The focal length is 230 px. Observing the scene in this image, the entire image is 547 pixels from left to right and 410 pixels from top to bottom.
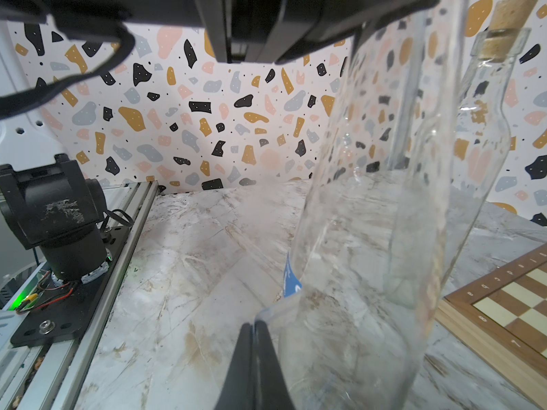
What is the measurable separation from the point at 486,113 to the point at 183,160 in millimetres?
562

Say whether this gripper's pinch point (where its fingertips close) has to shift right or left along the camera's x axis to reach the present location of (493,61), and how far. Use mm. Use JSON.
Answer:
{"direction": "right", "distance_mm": 175}

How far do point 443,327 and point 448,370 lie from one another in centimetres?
4.8

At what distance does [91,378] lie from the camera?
20.3cm

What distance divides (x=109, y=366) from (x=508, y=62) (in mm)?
419

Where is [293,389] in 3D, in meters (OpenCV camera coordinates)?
(0.015, 0.141, 0.191)

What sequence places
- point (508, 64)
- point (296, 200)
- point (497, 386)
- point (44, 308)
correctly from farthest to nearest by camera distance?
1. point (296, 200)
2. point (44, 308)
3. point (497, 386)
4. point (508, 64)

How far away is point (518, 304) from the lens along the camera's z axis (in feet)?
0.858

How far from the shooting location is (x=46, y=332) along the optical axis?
225 mm

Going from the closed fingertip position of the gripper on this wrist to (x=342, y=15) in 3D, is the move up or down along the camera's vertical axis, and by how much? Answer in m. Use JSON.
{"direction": "up", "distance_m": 0.090}

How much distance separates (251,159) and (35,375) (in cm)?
53.6

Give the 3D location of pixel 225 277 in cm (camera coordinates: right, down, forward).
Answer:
(-6.8, 9.4, 31.6)

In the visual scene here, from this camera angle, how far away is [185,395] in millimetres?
199

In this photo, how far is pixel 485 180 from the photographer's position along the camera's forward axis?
215 mm

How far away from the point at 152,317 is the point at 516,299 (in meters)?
0.399

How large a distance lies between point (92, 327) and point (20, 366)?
0.202 ft

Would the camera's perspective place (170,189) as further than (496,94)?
Yes

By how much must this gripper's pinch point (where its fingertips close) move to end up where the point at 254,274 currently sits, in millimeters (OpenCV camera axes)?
(-21, 41, 228)

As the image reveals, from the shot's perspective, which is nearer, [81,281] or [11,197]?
[11,197]

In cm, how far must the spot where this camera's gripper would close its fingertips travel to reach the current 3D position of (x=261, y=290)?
21.1

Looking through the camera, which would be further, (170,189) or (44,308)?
(170,189)

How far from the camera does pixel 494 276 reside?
29.2 cm

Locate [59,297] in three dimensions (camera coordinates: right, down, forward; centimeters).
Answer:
(-26.3, 10.6, 25.9)

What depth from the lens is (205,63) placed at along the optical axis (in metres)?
0.513

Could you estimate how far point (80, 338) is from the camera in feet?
0.777

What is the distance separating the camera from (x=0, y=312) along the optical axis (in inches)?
9.79

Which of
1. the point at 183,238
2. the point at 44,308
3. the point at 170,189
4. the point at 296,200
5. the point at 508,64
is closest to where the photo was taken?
the point at 508,64
